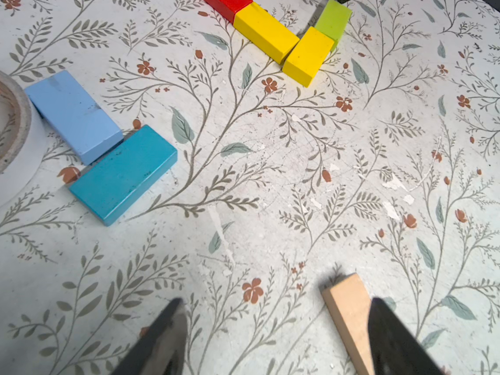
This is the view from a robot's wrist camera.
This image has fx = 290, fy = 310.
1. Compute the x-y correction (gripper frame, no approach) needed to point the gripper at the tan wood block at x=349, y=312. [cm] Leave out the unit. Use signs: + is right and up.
(4.7, -8.4)
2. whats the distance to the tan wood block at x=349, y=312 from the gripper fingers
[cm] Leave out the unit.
11.3
